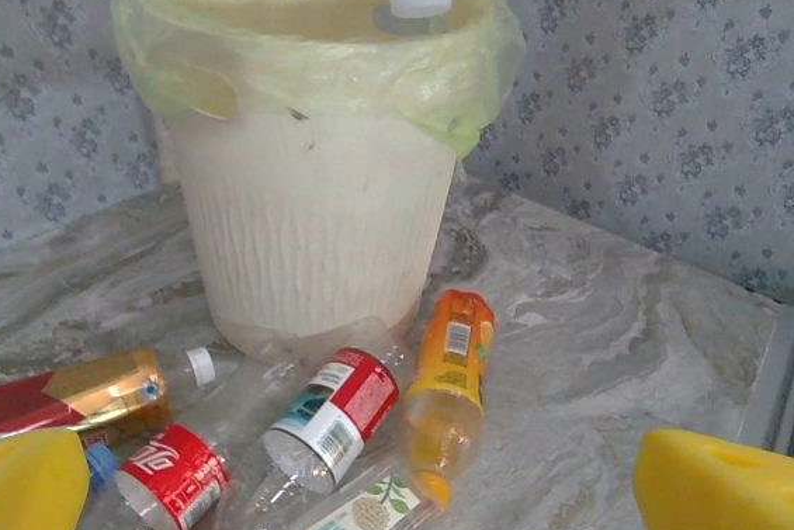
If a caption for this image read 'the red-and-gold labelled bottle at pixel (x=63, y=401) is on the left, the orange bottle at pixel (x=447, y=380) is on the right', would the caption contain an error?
No
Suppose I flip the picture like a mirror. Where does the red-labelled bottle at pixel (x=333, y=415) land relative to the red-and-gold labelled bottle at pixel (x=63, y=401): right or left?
Left
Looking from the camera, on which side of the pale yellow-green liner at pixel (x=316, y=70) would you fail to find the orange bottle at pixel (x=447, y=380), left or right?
Left
